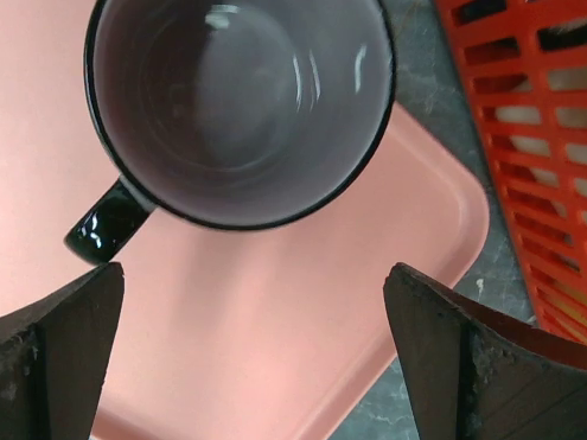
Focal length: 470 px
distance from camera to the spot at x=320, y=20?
approx. 149 mm
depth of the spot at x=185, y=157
approx. 204 mm
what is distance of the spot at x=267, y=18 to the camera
approx. 175 mm
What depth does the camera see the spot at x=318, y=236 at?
approx. 240 mm
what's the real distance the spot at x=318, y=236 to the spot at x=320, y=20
approx. 116 mm
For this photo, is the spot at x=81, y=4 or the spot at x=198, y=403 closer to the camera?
the spot at x=81, y=4
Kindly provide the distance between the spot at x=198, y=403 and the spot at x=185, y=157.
approx. 132 mm
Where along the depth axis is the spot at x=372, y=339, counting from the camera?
approx. 261 mm
